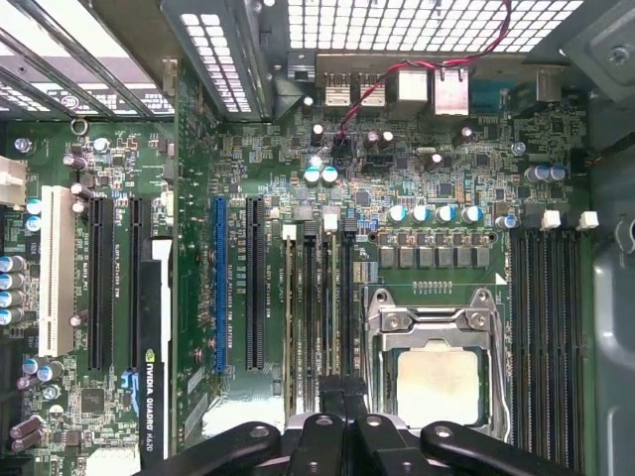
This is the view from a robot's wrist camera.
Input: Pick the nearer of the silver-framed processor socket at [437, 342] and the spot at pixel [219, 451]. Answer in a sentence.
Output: For the silver-framed processor socket at [437, 342] versus the spot at pixel [219, 451], closer to the camera is the spot at pixel [219, 451].
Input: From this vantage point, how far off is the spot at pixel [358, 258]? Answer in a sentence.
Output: The spot at pixel [358, 258] appears at a camera distance of 214 mm.
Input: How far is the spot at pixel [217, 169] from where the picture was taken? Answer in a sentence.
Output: From where the picture was taken, the spot at pixel [217, 169] is about 214 mm away.
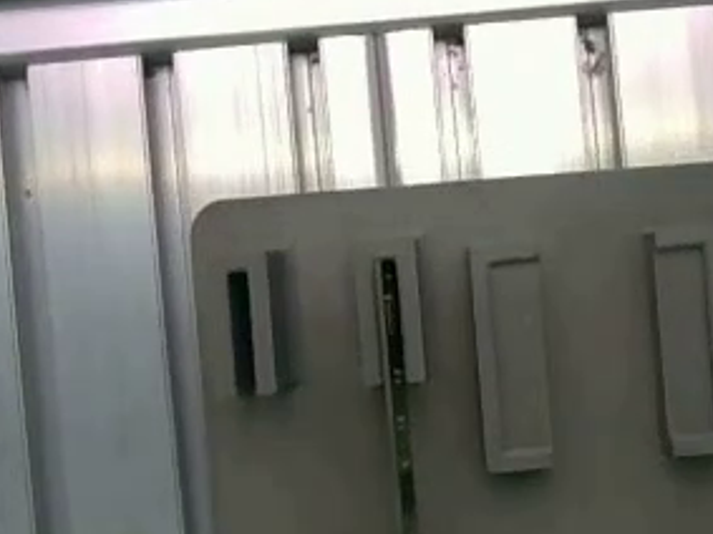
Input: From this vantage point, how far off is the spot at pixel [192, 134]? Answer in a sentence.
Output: The spot at pixel [192, 134] appears at a camera distance of 278 mm.
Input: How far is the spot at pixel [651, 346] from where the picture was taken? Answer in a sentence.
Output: From where the picture was taken, the spot at pixel [651, 346] is about 259 mm away.
